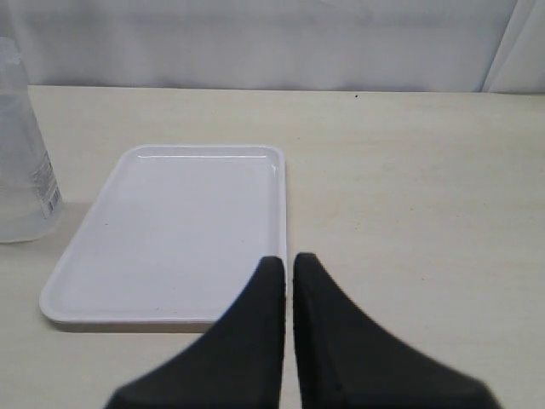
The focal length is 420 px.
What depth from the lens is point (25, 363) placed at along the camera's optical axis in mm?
283

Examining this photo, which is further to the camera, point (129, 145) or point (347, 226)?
point (129, 145)

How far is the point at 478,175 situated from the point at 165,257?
35.1 centimetres

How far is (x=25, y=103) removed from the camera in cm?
32.7

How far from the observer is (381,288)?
34.0cm

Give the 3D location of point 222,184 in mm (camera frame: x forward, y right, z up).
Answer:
(450, -52, 3)

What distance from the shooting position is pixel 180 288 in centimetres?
33.6

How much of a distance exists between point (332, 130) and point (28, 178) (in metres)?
0.356

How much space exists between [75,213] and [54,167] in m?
0.093

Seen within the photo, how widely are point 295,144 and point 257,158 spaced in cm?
5.7

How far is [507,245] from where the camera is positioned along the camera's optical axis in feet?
1.264

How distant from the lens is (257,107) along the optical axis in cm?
60.8

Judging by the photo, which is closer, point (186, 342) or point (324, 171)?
point (186, 342)

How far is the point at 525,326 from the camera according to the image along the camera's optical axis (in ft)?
1.032

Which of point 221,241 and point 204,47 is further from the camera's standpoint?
point 204,47

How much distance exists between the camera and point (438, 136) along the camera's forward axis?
550 millimetres

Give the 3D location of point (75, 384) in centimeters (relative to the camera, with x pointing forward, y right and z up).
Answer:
(27.2, -12.6, -12.6)

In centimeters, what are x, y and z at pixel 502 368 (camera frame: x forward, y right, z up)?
(28.8, 15.7, -12.3)

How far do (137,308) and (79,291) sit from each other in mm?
51

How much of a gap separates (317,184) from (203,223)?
13.3cm

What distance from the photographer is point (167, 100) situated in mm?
619

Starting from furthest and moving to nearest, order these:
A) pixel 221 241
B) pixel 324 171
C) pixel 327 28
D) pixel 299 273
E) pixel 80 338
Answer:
pixel 327 28 > pixel 324 171 > pixel 221 241 > pixel 80 338 > pixel 299 273

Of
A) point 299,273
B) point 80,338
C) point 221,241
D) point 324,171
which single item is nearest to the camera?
point 299,273
